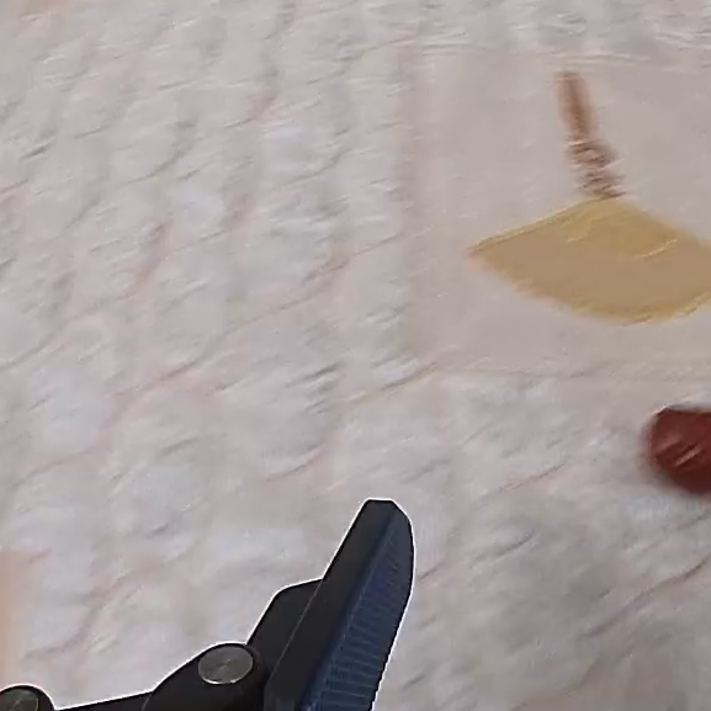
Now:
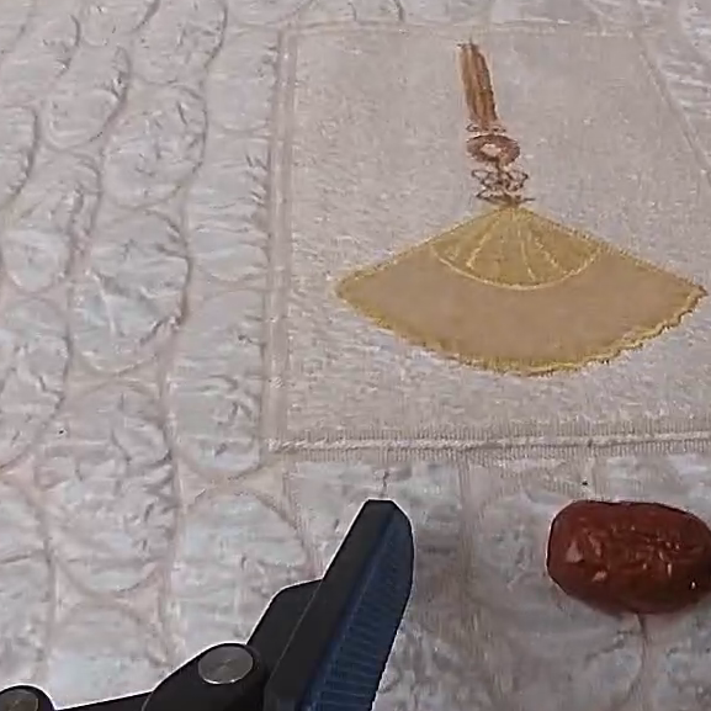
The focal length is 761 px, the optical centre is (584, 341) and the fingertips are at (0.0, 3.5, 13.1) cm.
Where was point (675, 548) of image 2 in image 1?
out of view
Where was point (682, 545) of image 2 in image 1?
out of view
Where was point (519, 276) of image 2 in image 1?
[615, 250]
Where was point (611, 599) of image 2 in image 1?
[694, 479]
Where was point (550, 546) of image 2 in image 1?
[645, 438]
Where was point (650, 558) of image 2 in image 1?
out of view
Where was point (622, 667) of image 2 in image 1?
[703, 534]
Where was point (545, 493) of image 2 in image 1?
[640, 406]
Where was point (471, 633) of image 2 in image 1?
[580, 507]
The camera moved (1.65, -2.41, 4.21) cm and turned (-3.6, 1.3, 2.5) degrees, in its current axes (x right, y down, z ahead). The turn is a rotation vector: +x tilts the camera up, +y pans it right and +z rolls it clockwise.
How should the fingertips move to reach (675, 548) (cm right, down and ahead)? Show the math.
In image 1: out of view, so can't triangulate
Estimated depth ≈ 12.0 cm
Right of the camera ≈ 1.5 cm
Down from the camera ≈ 3.4 cm
Offset = (right, down, depth) − fingertips = (1.5, 3.4, 12.0) − (0.0, 3.5, 13.1) = (1.5, -0.1, -1.1) cm
Would closing now pinch that exact spot? yes
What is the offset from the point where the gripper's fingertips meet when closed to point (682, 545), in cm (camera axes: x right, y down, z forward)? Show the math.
In image 1: out of view, so can't triangulate
Estimated depth ≈ 12.1 cm
Right of the camera = (x − centre x) × depth / focal length = (682 − 584) × 12.1 / 761 = 1.6 cm
Down from the camera = (y − centre y) × depth / focal length = (545 − 341) × 12.1 / 761 = 3.2 cm
Offset = (right, down, depth) − fingertips = (1.6, 3.2, 12.1) − (0.0, 3.5, 13.1) = (1.6, -0.3, -1.0) cm
Would closing now pinch that exact spot? yes
